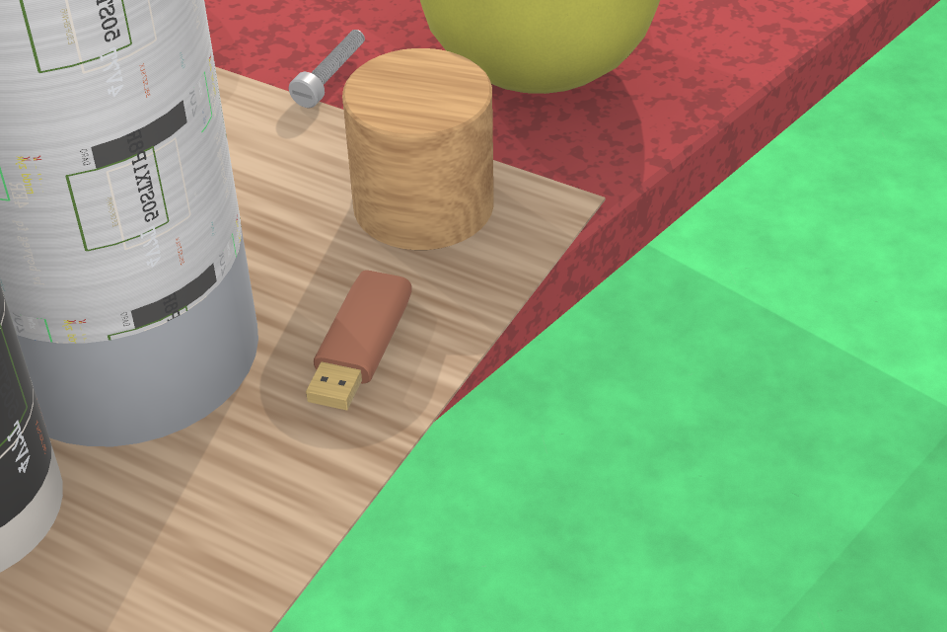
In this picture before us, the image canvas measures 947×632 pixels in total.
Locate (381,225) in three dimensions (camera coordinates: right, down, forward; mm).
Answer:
(-28, -28, 472)

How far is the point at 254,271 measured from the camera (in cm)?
47.0

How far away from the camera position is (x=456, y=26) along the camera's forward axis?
0.498m

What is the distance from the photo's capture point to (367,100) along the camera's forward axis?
0.456 m

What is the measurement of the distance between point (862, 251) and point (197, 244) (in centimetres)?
133.7

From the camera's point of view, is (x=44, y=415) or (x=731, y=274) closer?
(x=44, y=415)

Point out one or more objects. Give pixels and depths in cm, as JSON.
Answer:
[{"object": "cylinder", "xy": [420, 147], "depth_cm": 44.6}]

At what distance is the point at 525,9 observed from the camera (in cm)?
48.3

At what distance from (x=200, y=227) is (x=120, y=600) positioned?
0.095 m

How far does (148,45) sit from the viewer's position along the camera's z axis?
34.7 cm

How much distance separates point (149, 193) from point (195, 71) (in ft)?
0.102

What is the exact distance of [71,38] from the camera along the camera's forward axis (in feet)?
1.090

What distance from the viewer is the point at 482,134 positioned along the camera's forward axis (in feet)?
1.499

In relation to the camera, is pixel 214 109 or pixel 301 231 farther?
pixel 301 231

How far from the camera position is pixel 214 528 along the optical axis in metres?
0.399

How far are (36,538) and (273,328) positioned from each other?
0.094 metres

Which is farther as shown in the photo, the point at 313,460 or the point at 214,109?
the point at 313,460

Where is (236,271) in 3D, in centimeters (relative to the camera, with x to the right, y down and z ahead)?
(-6.4, -1.2, 41.6)
